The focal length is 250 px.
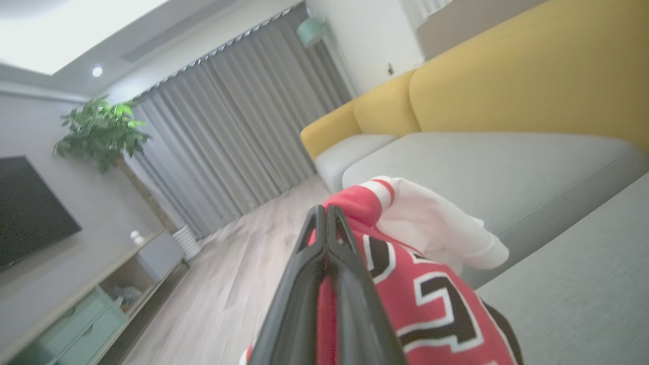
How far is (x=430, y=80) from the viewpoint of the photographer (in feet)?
4.076

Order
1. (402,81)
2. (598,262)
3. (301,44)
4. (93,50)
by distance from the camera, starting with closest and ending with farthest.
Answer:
(598,262) < (402,81) < (93,50) < (301,44)

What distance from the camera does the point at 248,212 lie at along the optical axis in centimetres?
354.4

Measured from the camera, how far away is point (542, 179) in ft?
1.821

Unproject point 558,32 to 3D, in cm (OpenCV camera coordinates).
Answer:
(61.6, -42.7, 61.7)

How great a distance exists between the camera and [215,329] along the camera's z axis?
1.354 metres

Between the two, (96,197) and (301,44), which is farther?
(301,44)

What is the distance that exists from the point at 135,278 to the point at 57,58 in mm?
2081

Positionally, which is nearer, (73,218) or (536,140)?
(536,140)

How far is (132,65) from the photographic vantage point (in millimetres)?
2940

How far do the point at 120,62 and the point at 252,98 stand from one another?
151.0 centimetres

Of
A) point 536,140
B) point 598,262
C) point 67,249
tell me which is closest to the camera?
point 598,262

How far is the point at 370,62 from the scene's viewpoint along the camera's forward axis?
94.20 inches

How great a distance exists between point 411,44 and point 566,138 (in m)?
1.363

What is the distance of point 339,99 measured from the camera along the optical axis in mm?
3476

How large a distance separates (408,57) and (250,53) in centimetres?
226.1

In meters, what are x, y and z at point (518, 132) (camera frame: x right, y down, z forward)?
(0.694, -0.220, 0.873)

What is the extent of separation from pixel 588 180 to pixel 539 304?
391 millimetres

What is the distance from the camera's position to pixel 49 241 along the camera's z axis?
1676 mm

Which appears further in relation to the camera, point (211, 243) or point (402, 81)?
point (211, 243)

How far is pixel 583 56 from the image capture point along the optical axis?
57.9cm

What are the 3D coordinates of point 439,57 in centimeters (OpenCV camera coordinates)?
(57.9, -69.5, 124.1)

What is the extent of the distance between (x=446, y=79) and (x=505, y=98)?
0.324m
